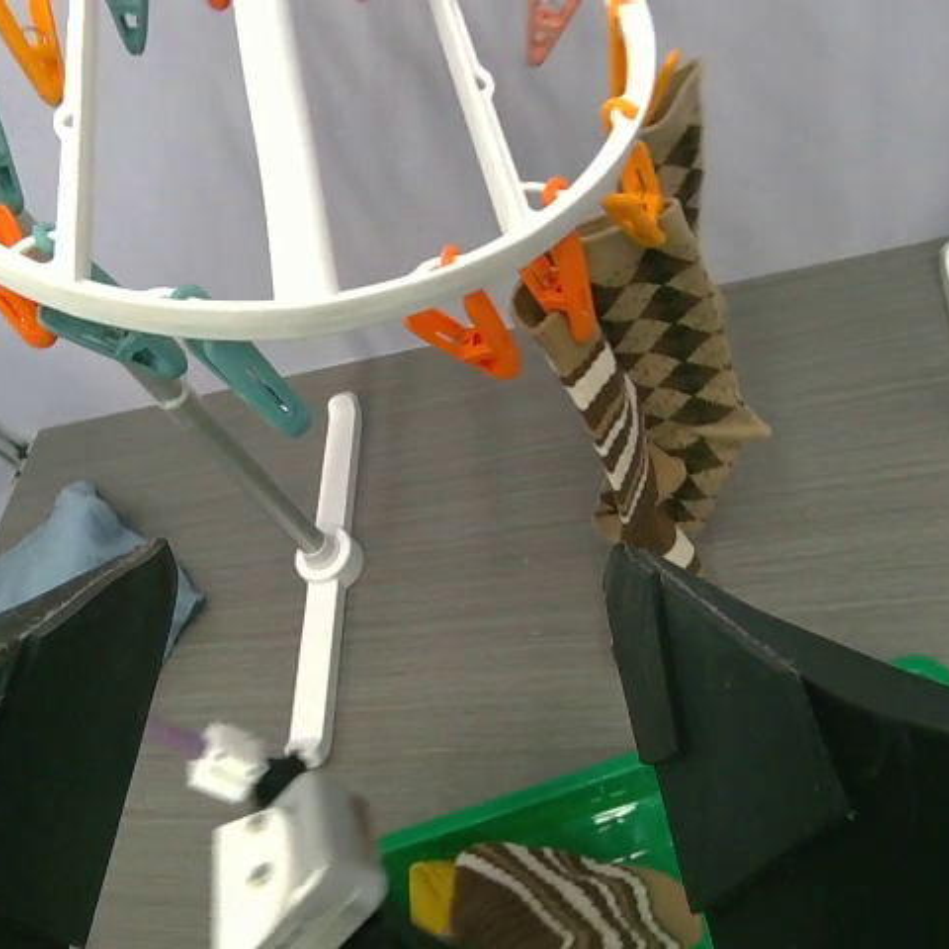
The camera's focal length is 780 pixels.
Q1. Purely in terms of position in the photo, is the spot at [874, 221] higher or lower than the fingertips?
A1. In the photo, the spot at [874, 221] appears higher than the fingertips.

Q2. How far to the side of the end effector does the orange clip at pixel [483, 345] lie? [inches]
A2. Should be 1.3 in right.

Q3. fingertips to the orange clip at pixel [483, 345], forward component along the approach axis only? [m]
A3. Looks like 0.149 m.

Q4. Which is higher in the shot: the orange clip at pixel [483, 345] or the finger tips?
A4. The orange clip at pixel [483, 345] is higher in the shot.

